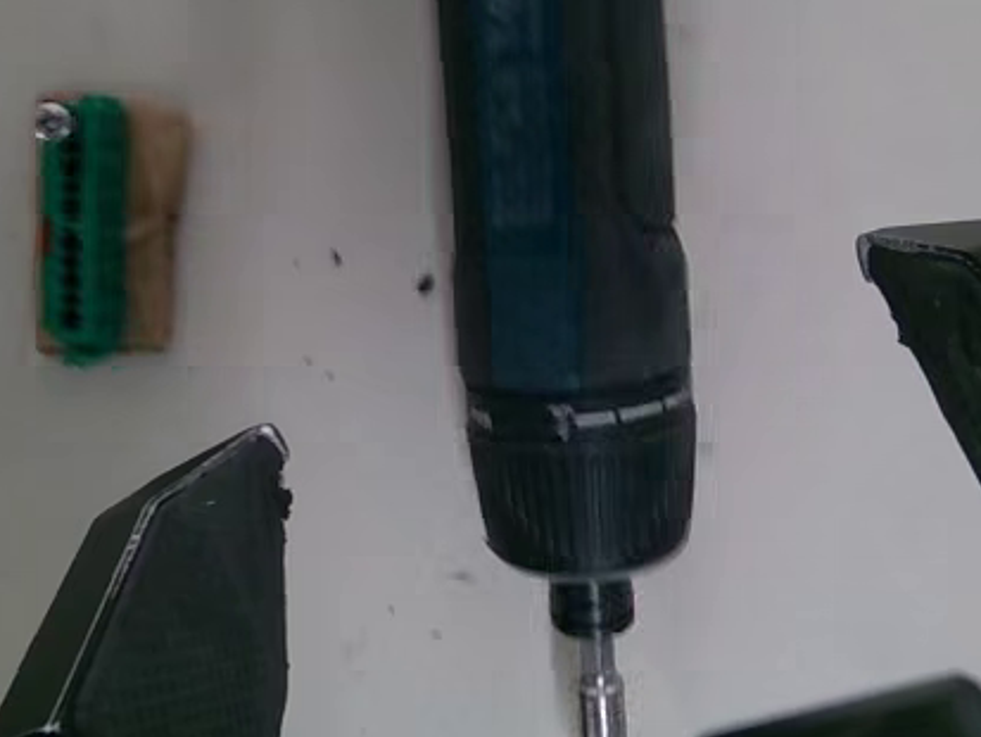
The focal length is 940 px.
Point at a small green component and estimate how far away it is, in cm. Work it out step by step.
Location: (81, 162)
Endpoints: (85, 98), (85, 364)
Size in pixels = 364 − 98 = 266 px
Physical size ≈ 4.7 cm
Depth = focal length × physical size / size in pixels = 940 × 4.7 / 266 = 16.6 cm
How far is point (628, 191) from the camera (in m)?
0.131
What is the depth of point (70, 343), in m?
0.162
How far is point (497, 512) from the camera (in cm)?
14.3
